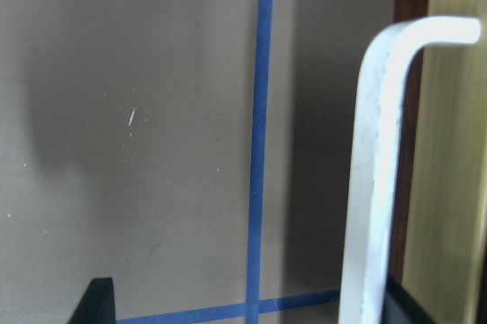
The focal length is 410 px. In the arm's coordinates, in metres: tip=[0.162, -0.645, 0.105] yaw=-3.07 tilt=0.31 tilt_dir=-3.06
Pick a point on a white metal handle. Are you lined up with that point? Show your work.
White metal handle: at (371, 189)
Where the gripper would land: (171, 209)
Gap right in the picture: about 0.025 m
Gap up in the picture: about 0.045 m
Picture right, in the arm's axes = (cos(yaw), sin(yaw)) = (cos(-3.07), sin(-3.07)) = (-0.997, -0.072)
Picture up, in the arm's axes = (-sin(yaw), cos(yaw)) = (0.072, -0.997)
Move = gap right * picture right + gap up * picture up = 0.025 * (-0.997, -0.072) + 0.045 * (0.072, -0.997) = (-0.022, -0.047) m
New position = tip + move = (0.162, -0.645) + (-0.022, -0.047) = (0.140, -0.692) m
Length of the move = sqrt((-0.022)^2 + (-0.047)^2) = 0.052 m
Lined up (within 0.02 m)? 0.052 >= 0.02, so no
